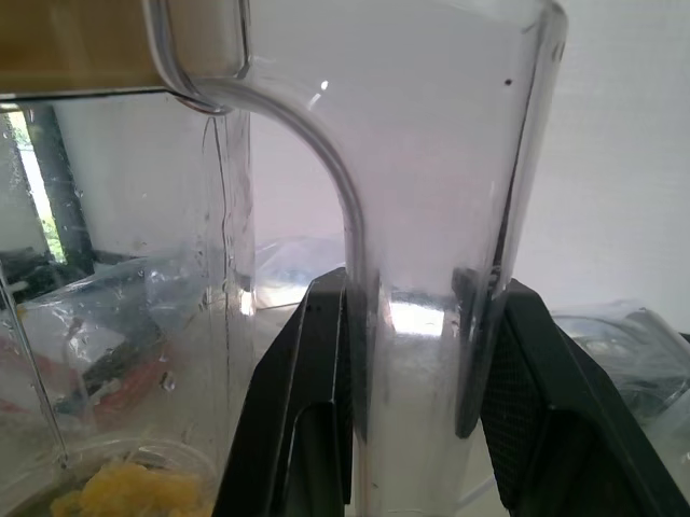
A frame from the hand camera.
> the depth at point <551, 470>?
6.1 cm
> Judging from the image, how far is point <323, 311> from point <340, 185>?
2.2 cm
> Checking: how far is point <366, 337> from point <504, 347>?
2.3 cm
